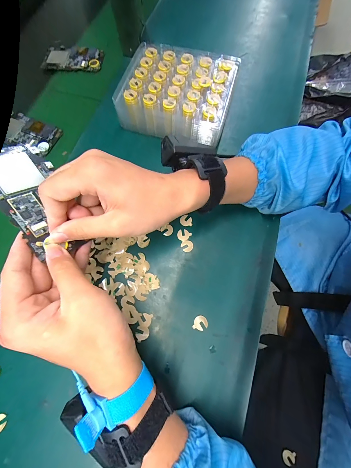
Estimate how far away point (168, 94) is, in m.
0.312
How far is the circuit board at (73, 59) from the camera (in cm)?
41.9
